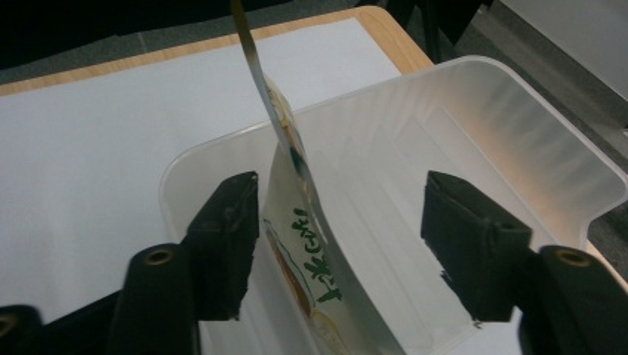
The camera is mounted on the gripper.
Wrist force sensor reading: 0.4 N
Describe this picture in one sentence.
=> Two black gripper fingers are open above a translucent plastic container on a table, with a thin printed packet standing upright between them.
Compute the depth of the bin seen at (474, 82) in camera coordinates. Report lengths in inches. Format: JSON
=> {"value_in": 9.1}
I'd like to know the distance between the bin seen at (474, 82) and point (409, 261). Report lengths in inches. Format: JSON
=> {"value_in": 5.4}
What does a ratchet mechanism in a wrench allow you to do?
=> It lets you keep turning a fastener in one direction without lifting the wrench off and repositioning it.
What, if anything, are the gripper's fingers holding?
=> Nothing, they are open
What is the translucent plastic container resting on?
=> It is resting on a table with a white top and a wooden edge.
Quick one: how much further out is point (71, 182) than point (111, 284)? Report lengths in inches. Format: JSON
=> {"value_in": 1.3}
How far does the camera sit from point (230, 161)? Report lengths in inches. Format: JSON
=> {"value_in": 7.2}
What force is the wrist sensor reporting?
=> 0.4 N
